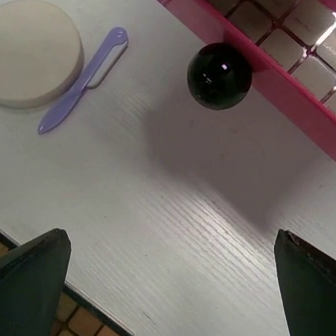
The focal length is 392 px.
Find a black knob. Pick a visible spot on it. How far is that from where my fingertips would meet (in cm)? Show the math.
Where the fingertips would meet: at (171, 240), depth ~ 14.9 cm
Black knob: at (218, 75), depth ~ 17.9 cm
Forward = object depth - fingertip depth = 17.9 - 14.9 = 3.0 cm
Right of the fingertips ~ 2.1 cm
Down from the fingertips ~ -7.2 cm
Straight-line distance = sqrt(forward**2 + right**2 + down**2) = sqrt(3.0**2 + 2.1**2 + (-7.2)**2) = 8.1 cm
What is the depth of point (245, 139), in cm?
29.8
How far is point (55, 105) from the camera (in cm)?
29.8
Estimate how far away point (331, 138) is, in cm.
17.1
